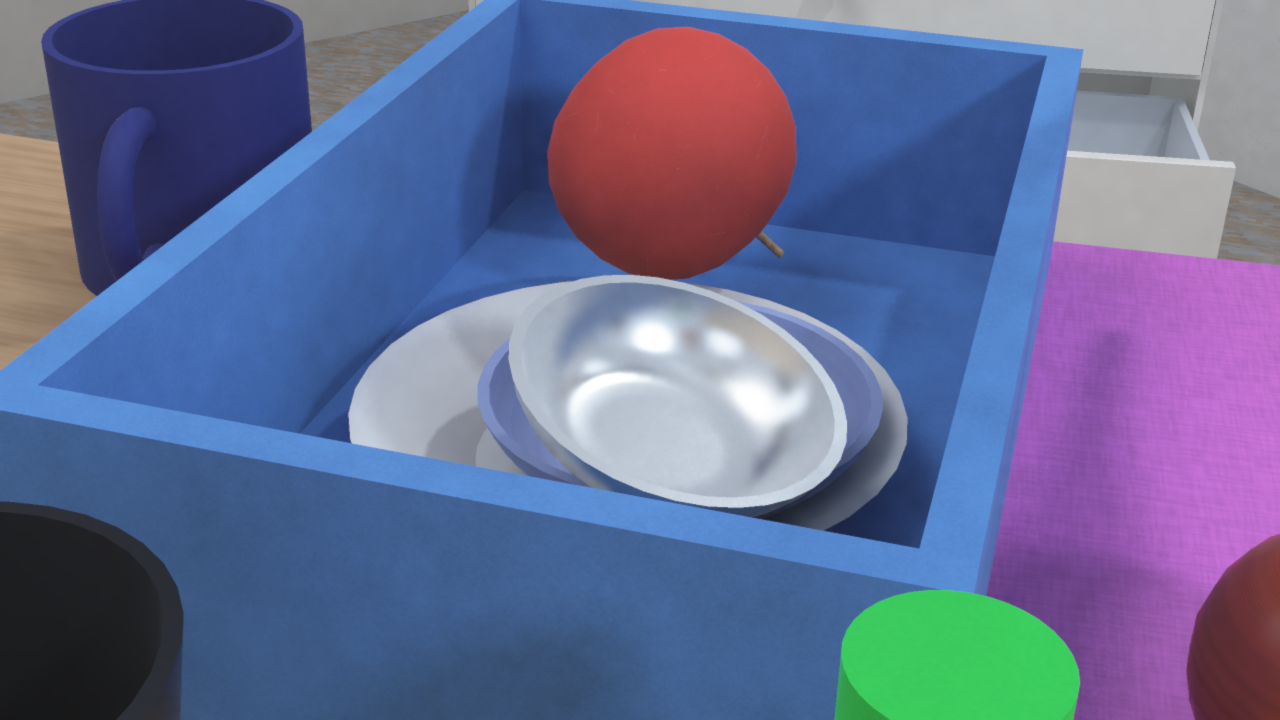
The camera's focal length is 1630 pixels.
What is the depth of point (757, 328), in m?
0.399
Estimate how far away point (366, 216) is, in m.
0.471
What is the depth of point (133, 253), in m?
0.469
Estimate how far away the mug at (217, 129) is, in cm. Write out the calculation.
Physical size ≈ 7.8 cm
Edge pixels: (60, 156), (310, 114)
Size in the image = √((310 − 60)² + (156 − 114)²) = 254 px
Distance = focal length × physical size / size in the image = 1630 × 7.8 / 254 = 50.1 cm
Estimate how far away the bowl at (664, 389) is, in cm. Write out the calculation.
Physical size ≈ 7.9 cm
Edge pixels: (509, 361), (846, 423)
Size in the image = √((846 − 509)² + (423 − 361)²) = 343 px
Distance = focal length × physical size / size in the image = 1630 × 7.9 / 343 = 37.5 cm
